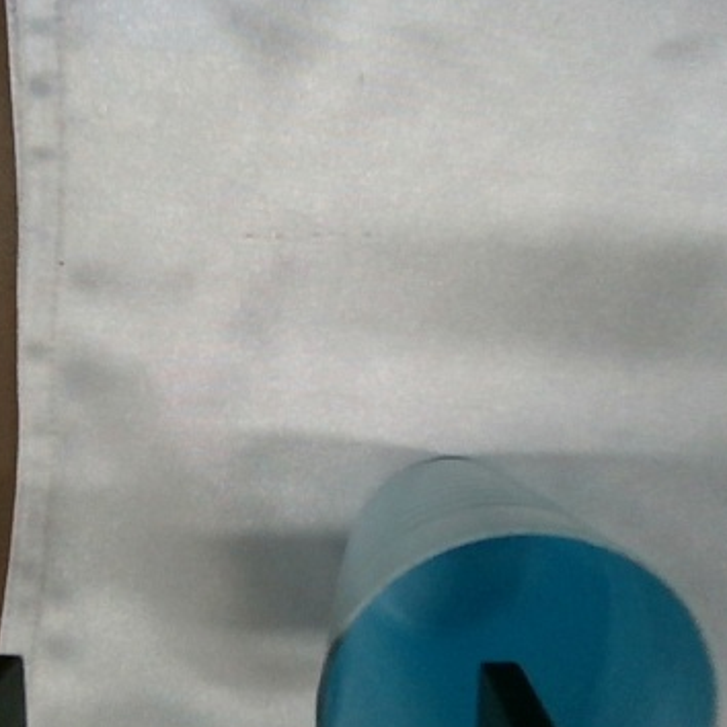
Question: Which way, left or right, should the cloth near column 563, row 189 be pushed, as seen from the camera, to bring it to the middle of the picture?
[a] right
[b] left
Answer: b

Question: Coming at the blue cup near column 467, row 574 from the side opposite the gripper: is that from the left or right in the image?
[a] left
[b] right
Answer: b

